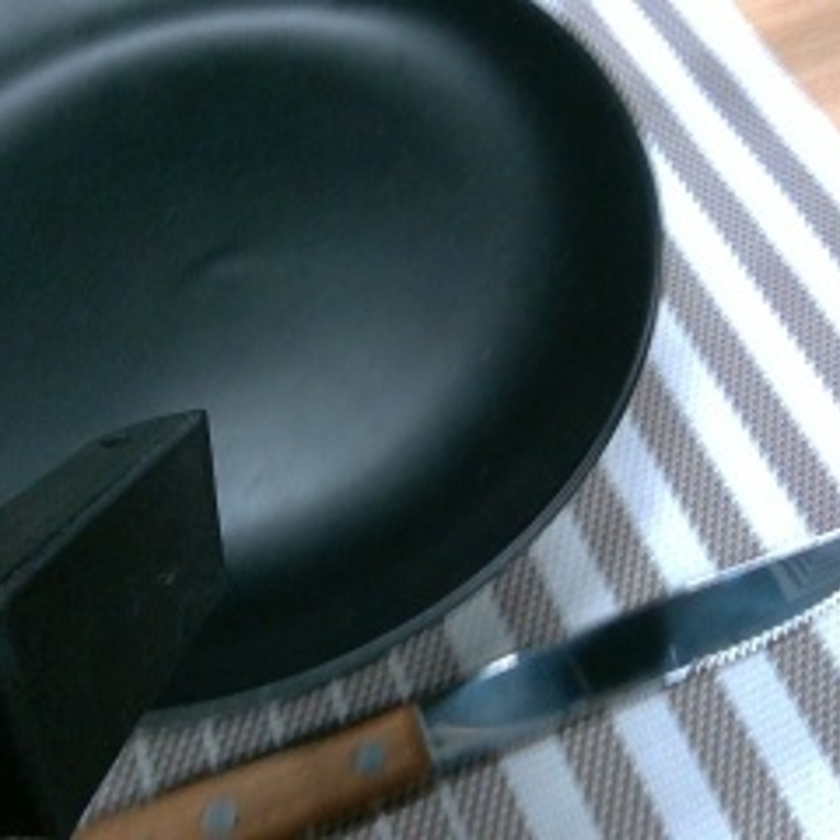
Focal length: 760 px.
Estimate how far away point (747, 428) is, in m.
0.17
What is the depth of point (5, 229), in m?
0.20
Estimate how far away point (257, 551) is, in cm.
15.8
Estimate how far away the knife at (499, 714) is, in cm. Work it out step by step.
Real span ≈ 1.3 cm
Edges: (483, 674), (510, 742)
Span in pixels = √((510 - 483)² + (742 - 674)²) = 73 px
Depth = focal length × real span / span in pixels = 760 × 1.3 / 73 = 13.5 cm
